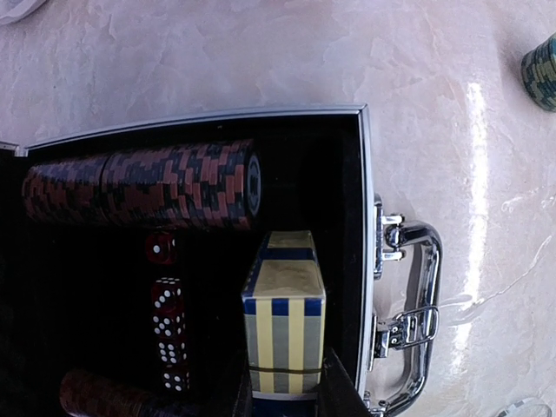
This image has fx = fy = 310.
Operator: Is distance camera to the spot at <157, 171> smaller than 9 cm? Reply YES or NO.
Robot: NO
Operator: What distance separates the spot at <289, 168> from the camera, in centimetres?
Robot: 14.3 cm
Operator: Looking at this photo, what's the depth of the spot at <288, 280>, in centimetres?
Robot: 8.0 cm
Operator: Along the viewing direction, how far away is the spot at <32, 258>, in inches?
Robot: 5.8 in
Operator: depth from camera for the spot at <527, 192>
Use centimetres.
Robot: 13.2 cm
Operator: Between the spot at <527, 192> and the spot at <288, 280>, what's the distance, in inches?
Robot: 5.8 in
